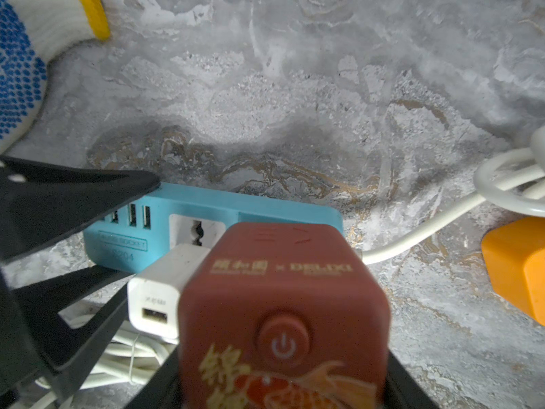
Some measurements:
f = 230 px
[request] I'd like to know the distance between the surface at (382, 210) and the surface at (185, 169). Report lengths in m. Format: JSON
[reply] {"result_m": 0.144}
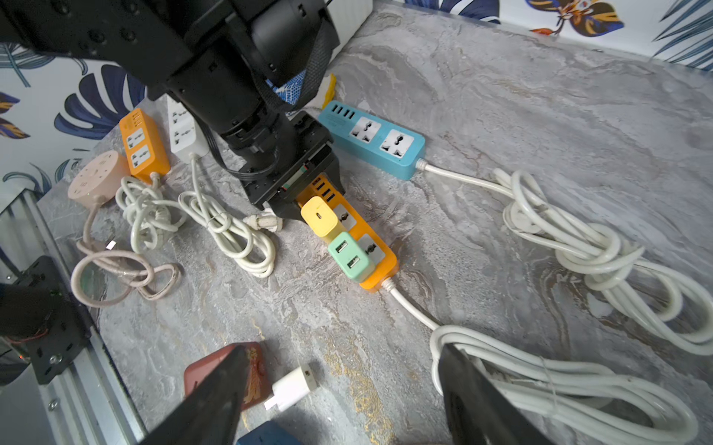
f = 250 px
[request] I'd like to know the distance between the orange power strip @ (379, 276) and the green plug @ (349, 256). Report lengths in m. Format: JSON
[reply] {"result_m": 0.046}
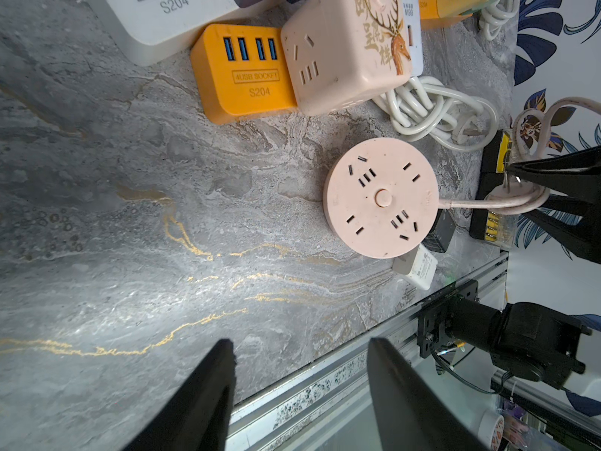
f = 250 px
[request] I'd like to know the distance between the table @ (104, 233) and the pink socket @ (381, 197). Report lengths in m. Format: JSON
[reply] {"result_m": 0.209}
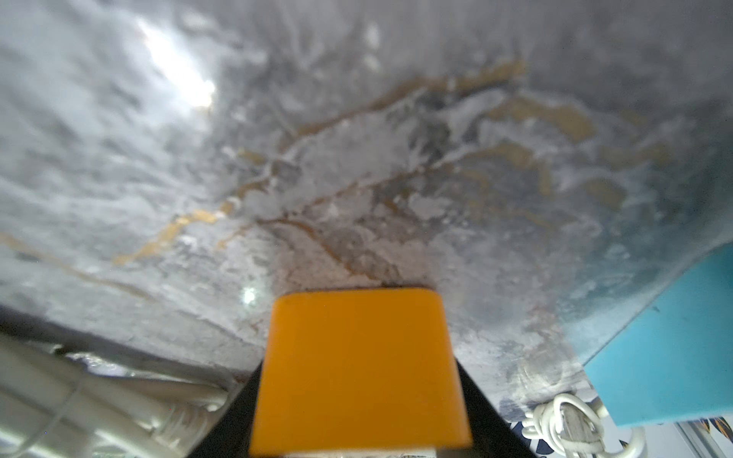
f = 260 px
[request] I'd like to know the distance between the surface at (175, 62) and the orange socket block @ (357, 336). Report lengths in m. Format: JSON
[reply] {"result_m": 0.059}
